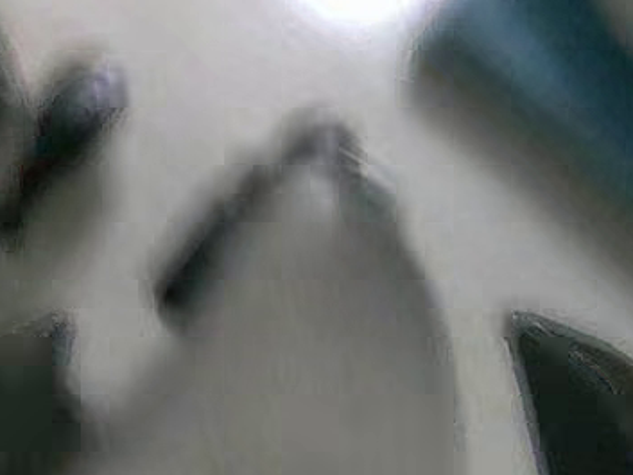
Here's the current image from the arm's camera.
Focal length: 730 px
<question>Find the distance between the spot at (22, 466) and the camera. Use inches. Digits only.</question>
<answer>3.2</answer>
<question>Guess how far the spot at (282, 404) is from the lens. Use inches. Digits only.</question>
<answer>5.5</answer>
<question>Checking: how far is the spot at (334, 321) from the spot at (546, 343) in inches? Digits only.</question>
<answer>2.8</answer>
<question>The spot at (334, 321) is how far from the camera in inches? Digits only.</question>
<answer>6.6</answer>
